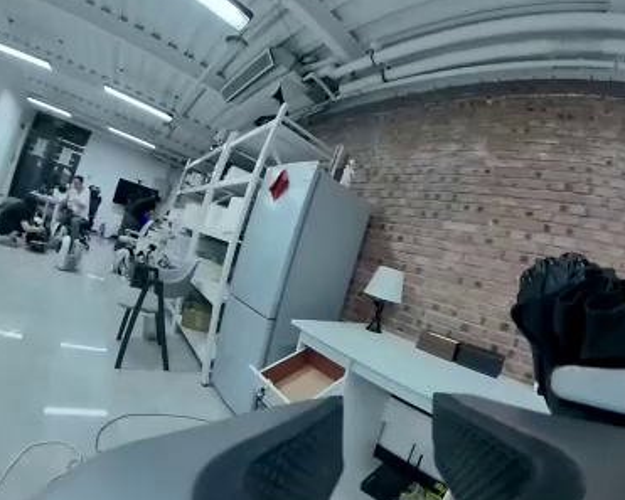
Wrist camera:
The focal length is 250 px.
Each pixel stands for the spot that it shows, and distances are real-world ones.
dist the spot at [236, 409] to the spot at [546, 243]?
approximately 194 cm

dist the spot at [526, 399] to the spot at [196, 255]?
approximately 277 cm

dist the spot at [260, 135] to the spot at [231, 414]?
approximately 202 cm

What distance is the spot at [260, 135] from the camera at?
approximately 209 cm

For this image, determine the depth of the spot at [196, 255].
approximately 255 cm

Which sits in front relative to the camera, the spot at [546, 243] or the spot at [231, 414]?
the spot at [546, 243]

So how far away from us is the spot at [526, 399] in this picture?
approximately 63 cm

